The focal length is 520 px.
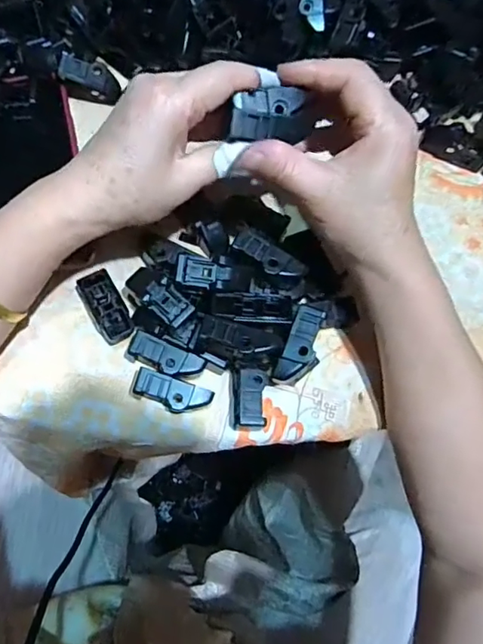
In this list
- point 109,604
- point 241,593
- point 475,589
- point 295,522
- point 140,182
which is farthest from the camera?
point 295,522

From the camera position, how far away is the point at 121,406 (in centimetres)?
32.5

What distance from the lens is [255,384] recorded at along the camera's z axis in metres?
0.321

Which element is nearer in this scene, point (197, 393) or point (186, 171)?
point (186, 171)

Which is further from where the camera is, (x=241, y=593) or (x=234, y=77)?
(x=241, y=593)

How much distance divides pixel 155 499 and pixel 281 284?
0.632 m

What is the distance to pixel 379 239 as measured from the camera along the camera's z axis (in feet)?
0.950

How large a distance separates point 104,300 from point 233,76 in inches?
6.01

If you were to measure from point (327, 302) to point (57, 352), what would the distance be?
0.594ft

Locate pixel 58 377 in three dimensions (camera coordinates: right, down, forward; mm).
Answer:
(-120, 37, 321)

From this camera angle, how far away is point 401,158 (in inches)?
11.07

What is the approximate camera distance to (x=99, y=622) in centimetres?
39.1

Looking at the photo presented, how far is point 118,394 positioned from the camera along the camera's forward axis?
327 millimetres

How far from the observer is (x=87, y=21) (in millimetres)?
387

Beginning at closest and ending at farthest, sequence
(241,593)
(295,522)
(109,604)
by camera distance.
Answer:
(109,604), (241,593), (295,522)

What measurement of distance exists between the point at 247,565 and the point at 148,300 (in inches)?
14.51

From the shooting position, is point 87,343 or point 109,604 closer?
point 87,343

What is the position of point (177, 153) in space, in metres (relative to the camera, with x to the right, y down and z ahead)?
(-0.036, -0.090, 0.280)

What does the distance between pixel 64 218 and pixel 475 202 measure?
0.312m

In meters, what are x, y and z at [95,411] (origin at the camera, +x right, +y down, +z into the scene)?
(-0.095, 0.058, 0.320)

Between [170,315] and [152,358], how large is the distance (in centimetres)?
3.0

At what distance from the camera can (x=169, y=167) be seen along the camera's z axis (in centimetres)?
27.2

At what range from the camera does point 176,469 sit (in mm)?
894
